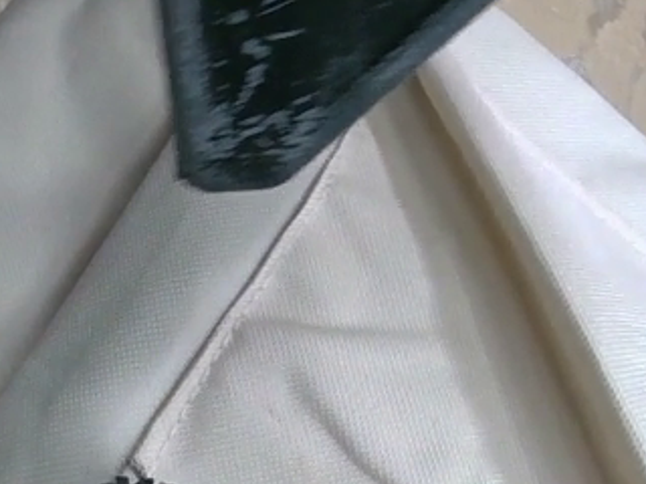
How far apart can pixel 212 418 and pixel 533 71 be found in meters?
0.132

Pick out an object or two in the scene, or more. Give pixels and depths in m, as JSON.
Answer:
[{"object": "bag", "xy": [414, 368], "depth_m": 0.176}]

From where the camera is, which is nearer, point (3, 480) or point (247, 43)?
point (247, 43)

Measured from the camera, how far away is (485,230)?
18.7 centimetres

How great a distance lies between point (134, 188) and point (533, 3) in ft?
0.728

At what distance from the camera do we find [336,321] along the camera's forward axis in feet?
0.575

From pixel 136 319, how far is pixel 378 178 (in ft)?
0.201

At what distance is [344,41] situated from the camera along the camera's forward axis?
8.9cm

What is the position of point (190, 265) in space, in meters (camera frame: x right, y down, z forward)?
(-0.026, 0.005, 0.173)

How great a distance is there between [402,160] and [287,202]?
0.028 meters

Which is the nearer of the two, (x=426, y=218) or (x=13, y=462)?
(x=13, y=462)

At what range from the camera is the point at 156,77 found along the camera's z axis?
0.659ft

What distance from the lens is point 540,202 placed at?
0.185 metres

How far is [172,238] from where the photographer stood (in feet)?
0.576

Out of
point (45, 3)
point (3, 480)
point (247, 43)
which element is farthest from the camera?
point (45, 3)

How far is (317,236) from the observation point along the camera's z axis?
183mm

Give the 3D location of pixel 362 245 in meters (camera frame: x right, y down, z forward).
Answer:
(0.007, 0.001, 0.185)

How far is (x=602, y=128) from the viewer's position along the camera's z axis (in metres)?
0.246
